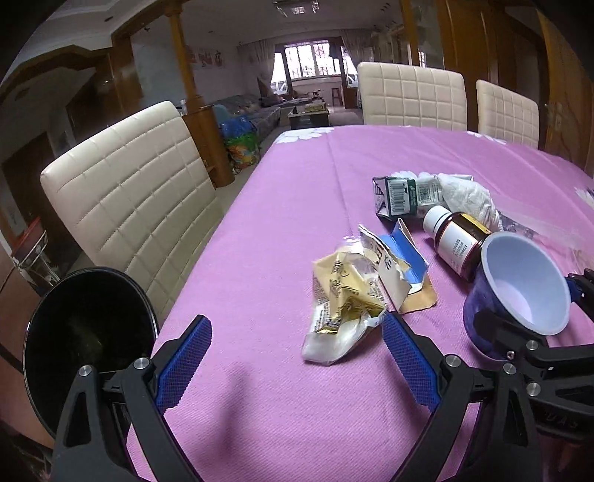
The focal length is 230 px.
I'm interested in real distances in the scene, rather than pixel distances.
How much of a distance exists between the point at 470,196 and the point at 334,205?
0.480 feet

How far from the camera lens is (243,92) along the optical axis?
405.7cm

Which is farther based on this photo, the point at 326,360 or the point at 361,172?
the point at 361,172

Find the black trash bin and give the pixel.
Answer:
(89,334)

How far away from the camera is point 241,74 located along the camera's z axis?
3.865 metres

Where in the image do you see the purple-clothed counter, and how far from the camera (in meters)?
(297, 208), 0.256 meters

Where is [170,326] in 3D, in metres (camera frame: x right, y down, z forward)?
(-0.106, 0.061, 0.163)

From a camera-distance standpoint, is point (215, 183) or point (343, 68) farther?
point (343, 68)

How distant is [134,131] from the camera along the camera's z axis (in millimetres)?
312

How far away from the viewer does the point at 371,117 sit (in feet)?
1.963

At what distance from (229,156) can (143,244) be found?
2261mm

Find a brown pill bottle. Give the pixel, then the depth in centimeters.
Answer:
[455,241], 14.2 centimeters

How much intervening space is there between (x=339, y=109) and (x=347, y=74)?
931 mm

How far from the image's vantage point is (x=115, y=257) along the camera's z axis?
0.927 ft

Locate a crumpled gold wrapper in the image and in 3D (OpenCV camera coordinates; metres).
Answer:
(343, 310), at (0.027, 0.034, 0.129)

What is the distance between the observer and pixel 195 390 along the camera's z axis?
12.0 centimetres

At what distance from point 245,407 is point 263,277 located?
104mm

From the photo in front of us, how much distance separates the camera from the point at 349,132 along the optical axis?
18.57 inches

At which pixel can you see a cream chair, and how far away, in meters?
[126,193], 0.308 meters

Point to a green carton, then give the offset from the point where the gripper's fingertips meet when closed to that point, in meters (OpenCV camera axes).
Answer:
(399, 193), offset (0.094, -0.089, 0.058)

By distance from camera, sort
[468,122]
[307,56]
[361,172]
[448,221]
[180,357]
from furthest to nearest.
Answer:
[307,56]
[468,122]
[361,172]
[448,221]
[180,357]

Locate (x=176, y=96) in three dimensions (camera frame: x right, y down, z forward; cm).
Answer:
(-143.8, -186.3, 198.1)

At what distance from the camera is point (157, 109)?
36.0 cm
